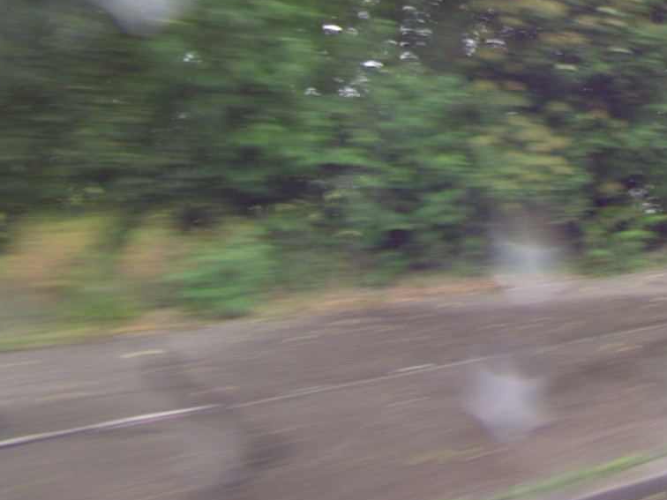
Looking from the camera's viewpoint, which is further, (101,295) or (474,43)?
(474,43)

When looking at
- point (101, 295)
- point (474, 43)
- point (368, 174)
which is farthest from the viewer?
point (474, 43)

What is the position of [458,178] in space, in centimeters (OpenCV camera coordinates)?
(117, -64, 821)

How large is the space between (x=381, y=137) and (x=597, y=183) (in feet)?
8.96

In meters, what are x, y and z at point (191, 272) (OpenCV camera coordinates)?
(-1.06, 0.15, 7.16)

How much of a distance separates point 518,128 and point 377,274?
2.01 m

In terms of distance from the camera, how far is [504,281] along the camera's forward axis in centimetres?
808

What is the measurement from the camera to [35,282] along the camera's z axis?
711 centimetres

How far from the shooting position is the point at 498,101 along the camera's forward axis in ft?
27.9

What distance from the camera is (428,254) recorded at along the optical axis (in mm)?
8236

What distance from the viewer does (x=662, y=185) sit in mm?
9103

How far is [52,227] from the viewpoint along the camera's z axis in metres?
7.55

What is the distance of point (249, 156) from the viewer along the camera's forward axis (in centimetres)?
764

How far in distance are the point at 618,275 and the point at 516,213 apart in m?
1.23

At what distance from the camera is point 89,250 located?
716 cm

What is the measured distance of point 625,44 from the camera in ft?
27.3

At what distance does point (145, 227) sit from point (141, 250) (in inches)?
8.7

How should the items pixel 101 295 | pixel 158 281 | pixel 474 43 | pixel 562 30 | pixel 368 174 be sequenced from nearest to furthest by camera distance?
pixel 101 295 < pixel 158 281 < pixel 368 174 < pixel 562 30 < pixel 474 43

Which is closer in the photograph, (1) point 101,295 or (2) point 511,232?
(1) point 101,295

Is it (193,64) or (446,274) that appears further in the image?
(446,274)

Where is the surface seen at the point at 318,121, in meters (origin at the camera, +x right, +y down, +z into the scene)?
(-0.12, -1.04, 7.44)

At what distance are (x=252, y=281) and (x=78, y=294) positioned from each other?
4.31 ft

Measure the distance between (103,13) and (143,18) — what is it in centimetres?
50
